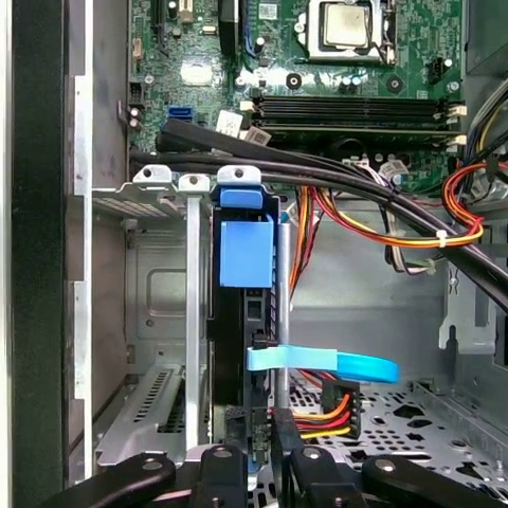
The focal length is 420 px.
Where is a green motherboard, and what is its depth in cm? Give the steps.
Location: (182, 69)
Opposite edges: (130, 75), (460, 75)
Size in the image = 460 - 130 = 330 px
Physical size ≈ 24.3 cm
Distance = focal length × physical size / size in the image = 420 × 24.3 / 330 = 30.9 cm
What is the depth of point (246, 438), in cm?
16.8
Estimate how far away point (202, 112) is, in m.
0.30
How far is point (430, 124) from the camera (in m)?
0.30
